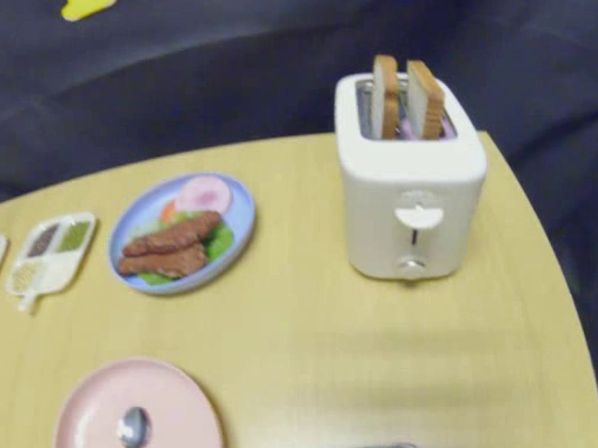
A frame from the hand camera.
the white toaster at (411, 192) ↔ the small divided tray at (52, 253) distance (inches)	20.3
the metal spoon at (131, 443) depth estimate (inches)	11.3
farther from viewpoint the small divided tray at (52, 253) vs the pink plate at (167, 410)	small divided tray
